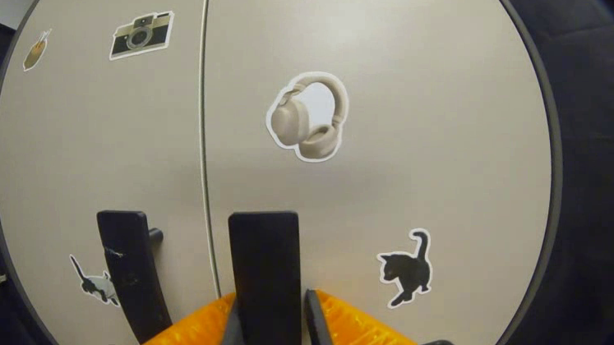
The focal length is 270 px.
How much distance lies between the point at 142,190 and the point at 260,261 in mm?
106

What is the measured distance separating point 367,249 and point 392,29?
182 mm

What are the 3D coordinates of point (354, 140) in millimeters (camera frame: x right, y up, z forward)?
(30, 22, 164)

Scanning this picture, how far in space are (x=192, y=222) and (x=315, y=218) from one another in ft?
0.27

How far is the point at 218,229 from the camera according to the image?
16.1 centimetres

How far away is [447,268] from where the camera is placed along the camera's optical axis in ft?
0.56

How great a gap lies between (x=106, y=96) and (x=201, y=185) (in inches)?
4.63

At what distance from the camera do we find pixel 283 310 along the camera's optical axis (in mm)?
120

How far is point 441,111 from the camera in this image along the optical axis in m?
0.17

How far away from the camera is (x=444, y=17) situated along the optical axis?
0.17m

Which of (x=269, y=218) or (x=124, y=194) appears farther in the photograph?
(x=124, y=194)

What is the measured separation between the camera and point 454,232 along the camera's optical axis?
0.555ft

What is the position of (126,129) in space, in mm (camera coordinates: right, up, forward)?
(-130, 36, 157)

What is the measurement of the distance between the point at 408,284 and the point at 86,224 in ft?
0.84

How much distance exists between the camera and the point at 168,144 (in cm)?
16.0

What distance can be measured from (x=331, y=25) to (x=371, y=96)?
0.226 feet

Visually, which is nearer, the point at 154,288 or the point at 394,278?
the point at 154,288

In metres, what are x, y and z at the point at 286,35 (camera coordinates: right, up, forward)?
(-0.012, 0.110, 0.164)

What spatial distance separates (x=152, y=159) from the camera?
0.521 feet

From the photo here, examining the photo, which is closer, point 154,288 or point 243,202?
point 154,288

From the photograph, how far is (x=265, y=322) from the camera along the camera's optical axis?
0.387 feet
